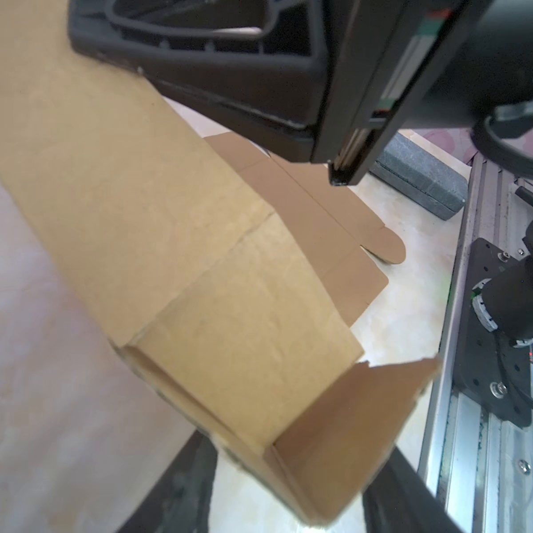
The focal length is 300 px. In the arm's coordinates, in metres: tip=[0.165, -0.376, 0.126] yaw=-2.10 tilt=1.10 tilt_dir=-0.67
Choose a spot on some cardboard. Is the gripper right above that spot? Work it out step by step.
Cardboard: pixel (181, 260)
Going straight down, the gripper lands at: (231, 466)
Gap right in the image: about -0.038 m
Gap up in the image: about 0.032 m
Image right, in the arm's axes = (cos(yaw), sin(yaw)) = (cos(-2.10), sin(-2.10)) = (-0.505, -0.863)
Image up, in the arm's axes = (-sin(yaw), cos(yaw)) = (0.863, -0.505)
Move = gap right * image right + gap up * image up = -0.038 * (-0.505, -0.863) + 0.032 * (0.863, -0.505) = (0.047, 0.017) m
New position = tip + move = (0.165, -0.376) + (0.047, 0.017) = (0.212, -0.359) m
Distance to move = sqrt(0.047^2 + 0.017^2) = 0.050 m
Lined up (within 0.02 m)? 0.050 >= 0.02, so no
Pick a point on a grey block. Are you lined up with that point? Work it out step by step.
Grey block: pixel (406, 167)
Going straight down, the gripper lands at: (231, 466)
Gap right in the image: about 0.179 m
Gap up in the image: about 0.291 m
Image right, in the arm's axes = (cos(yaw), sin(yaw)) = (cos(-2.10), sin(-2.10)) = (-0.505, -0.863)
Image up, in the arm's axes = (-sin(yaw), cos(yaw)) = (0.863, -0.505)
Move = gap right * image right + gap up * image up = 0.179 * (-0.505, -0.863) + 0.291 * (0.863, -0.505) = (0.161, -0.301) m
New position = tip + move = (0.165, -0.376) + (0.161, -0.301) = (0.326, -0.677) m
Distance to move = sqrt(0.161^2 + (-0.301)^2) = 0.341 m
Lined up (within 0.02 m)? 0.341 >= 0.02, so no
